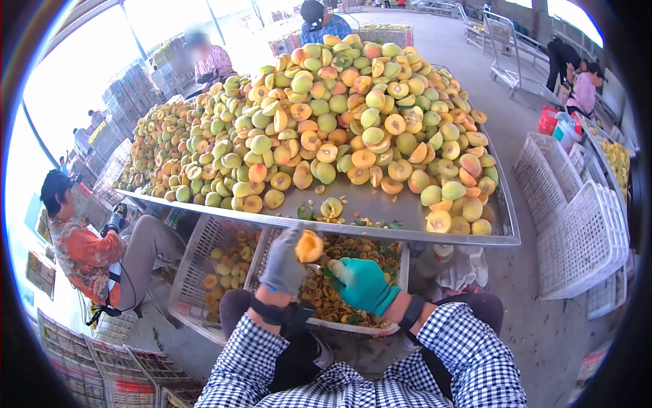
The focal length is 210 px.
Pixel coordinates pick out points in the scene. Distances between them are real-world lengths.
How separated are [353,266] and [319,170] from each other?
31.3 centimetres

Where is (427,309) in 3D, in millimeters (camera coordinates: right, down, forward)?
(165, 176, 277)

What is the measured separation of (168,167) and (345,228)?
89.1 centimetres

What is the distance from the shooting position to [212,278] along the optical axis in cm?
77.7

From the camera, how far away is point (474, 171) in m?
0.449

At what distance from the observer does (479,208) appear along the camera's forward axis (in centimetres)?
40.4

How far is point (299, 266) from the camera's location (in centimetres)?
34.9

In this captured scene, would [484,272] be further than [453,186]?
Yes

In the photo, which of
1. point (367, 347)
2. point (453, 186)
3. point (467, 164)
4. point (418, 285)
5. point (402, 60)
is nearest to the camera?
point (453, 186)

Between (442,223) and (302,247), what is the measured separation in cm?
31.1

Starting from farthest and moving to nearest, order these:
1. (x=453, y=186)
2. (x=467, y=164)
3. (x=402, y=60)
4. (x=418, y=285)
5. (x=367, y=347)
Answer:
(x=418, y=285), (x=367, y=347), (x=402, y=60), (x=467, y=164), (x=453, y=186)

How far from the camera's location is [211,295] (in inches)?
30.49

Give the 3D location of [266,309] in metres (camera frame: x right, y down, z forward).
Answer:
(-0.093, 0.172, 0.292)

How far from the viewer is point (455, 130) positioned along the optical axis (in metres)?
0.494

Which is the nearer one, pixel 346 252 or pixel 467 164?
pixel 467 164

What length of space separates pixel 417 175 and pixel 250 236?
819 millimetres

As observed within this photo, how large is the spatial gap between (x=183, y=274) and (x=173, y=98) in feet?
6.250

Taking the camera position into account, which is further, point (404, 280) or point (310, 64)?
point (310, 64)

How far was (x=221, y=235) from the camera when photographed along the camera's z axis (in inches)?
35.80

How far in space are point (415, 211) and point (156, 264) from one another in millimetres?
1297

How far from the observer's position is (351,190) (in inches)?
23.67

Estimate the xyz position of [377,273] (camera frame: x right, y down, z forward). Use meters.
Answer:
(0.092, 0.128, 0.345)

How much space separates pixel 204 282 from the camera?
770mm
